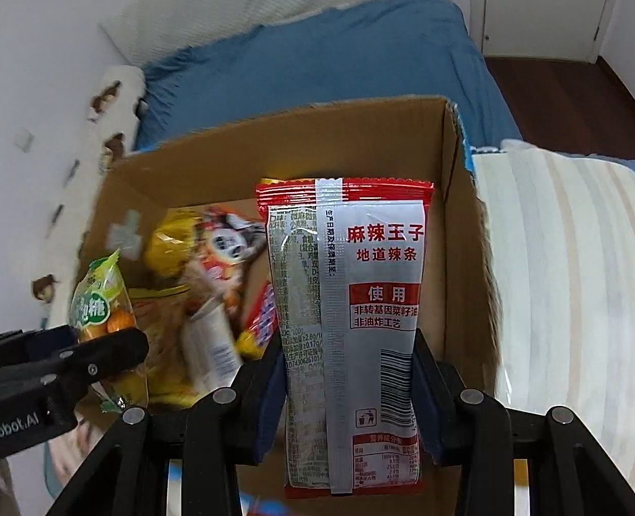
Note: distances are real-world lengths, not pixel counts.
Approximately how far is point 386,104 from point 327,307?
147 mm

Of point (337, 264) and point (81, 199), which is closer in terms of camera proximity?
point (337, 264)

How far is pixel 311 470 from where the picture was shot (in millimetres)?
100

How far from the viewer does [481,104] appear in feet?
2.08

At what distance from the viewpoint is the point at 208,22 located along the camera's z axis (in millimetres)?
1030

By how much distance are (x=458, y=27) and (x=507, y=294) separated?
101.3 centimetres

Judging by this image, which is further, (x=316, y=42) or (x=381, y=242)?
(x=316, y=42)

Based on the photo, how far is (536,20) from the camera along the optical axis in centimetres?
94.0

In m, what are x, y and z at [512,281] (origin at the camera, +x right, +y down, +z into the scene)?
(0.152, 0.019, 0.212)

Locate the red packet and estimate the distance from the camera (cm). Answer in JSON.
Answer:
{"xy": [349, 317], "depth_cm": 9.5}

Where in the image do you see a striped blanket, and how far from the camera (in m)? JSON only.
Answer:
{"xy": [579, 291], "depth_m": 0.187}

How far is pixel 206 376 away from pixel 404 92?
0.79 m

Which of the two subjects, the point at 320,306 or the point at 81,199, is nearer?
the point at 320,306

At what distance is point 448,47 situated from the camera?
0.72 m

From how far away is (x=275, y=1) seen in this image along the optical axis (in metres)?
0.97

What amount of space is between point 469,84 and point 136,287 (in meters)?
0.84

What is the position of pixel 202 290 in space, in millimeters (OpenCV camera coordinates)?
(-107, 30, 278)

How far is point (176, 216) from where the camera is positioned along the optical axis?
30.6 cm

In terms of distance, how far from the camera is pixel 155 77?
1.14 metres
